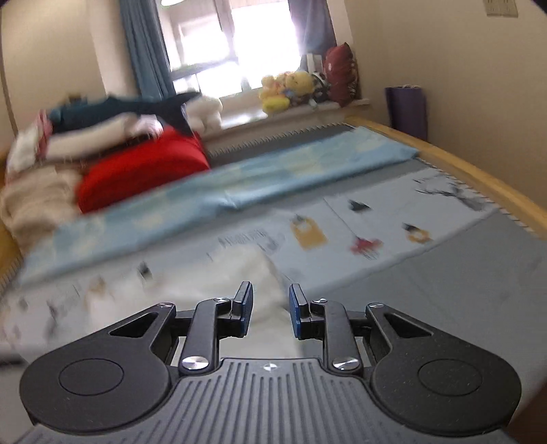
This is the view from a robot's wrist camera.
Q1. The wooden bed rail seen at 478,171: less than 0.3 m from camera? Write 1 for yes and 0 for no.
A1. 0

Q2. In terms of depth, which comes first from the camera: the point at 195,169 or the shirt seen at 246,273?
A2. The shirt seen at 246,273.

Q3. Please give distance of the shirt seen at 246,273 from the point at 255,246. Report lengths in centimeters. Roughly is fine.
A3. 11 cm.

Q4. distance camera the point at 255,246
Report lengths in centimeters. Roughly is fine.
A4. 62 cm.

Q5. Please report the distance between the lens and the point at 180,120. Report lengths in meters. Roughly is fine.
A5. 1.00 m.

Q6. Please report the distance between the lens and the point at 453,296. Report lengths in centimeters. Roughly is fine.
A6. 36 cm.

